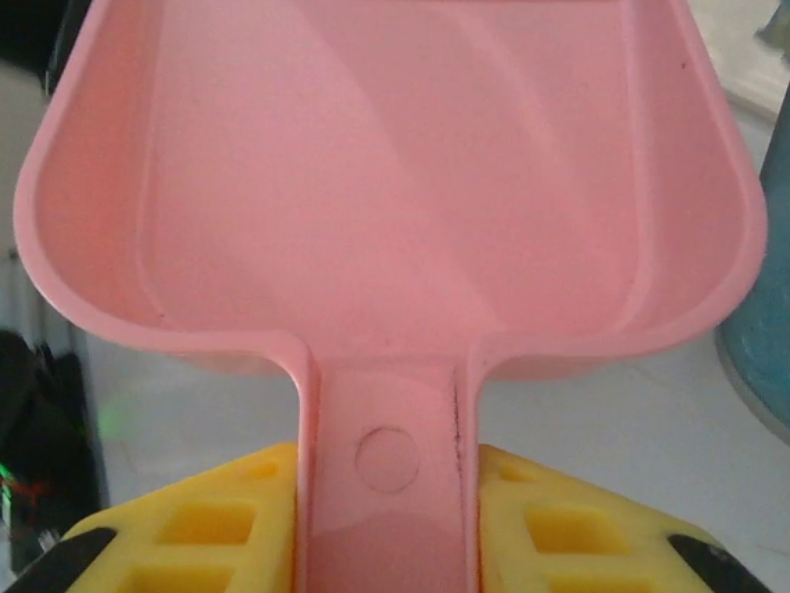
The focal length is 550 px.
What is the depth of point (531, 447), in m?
0.400
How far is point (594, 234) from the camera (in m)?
0.129
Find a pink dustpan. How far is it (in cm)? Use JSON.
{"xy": [385, 152], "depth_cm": 13.6}
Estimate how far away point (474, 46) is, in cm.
14.6
